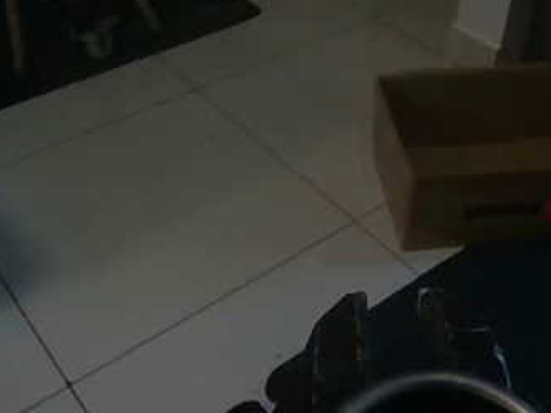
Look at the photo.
Along the camera's viewing axis, point column 472, row 27 is 153.1 centimeters out.
Point column 171, row 320 has a depth from the camera of 113.0 centimeters.
Point column 171, row 320 lies at a distance from point column 488, row 209 of about 56.4 centimeters.
